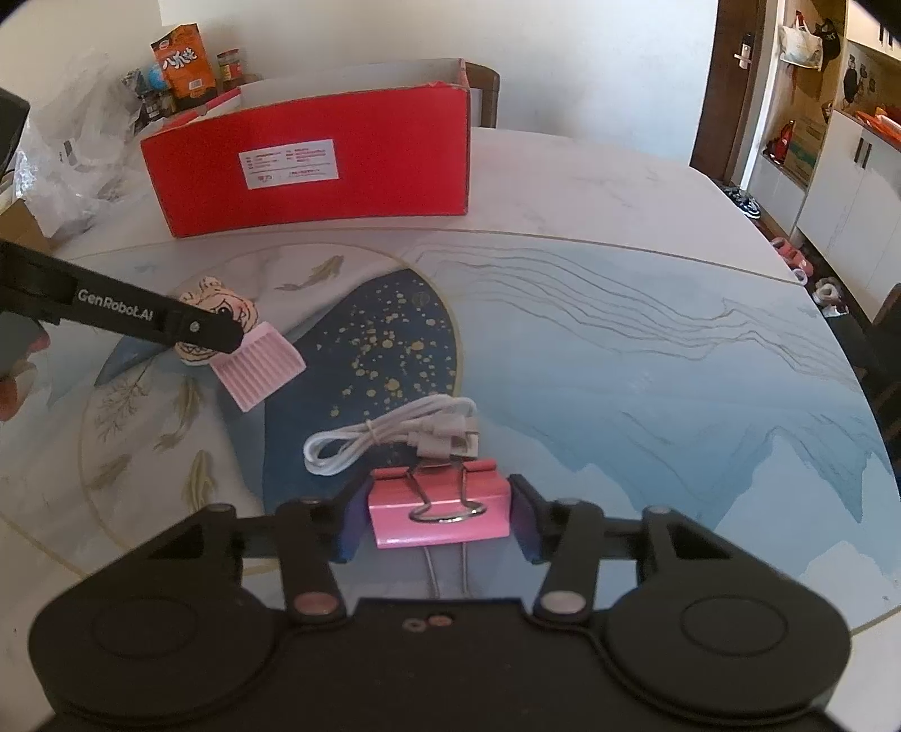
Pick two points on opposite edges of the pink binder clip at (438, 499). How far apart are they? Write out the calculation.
Actual size ≈ 2.8 cm
Endpoints: (435, 463), (443, 543)
Size in the image = √((443 − 435)² + (543 − 463)²) = 80 px
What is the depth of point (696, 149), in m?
2.135
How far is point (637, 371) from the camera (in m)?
0.211
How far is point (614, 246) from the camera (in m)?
0.293
